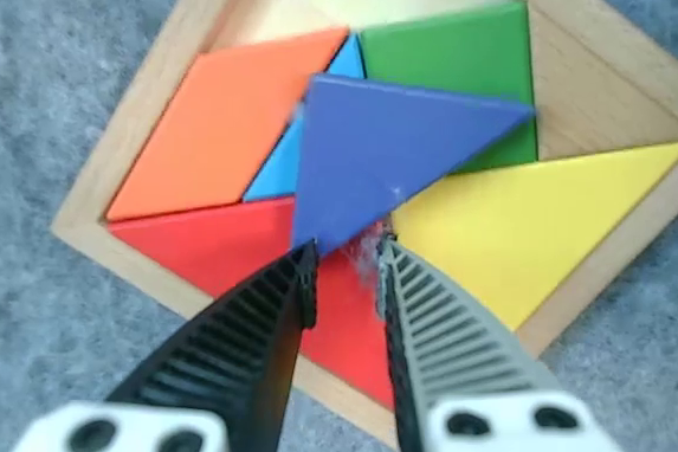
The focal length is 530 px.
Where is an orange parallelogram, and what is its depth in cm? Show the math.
Position in the image: (225, 137)
Endpoints: (176, 91), (270, 153)
Span in the image = √((270 − 176)² + (153 − 91)²) = 113 px
Actual span ≈ 2.5 cm
Depth = focal length × actual span ÷ span in the image = 530 × 2.5 ÷ 113 = 11.7 cm
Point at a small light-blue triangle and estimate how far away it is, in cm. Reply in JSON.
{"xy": [281, 165], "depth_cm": 12.5}
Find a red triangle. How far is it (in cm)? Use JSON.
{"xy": [244, 257], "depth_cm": 13.2}
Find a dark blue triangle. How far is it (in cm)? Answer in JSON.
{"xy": [385, 142], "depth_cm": 11.3}
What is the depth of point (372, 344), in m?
0.137
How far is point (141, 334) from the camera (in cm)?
15.2
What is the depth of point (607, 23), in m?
0.113
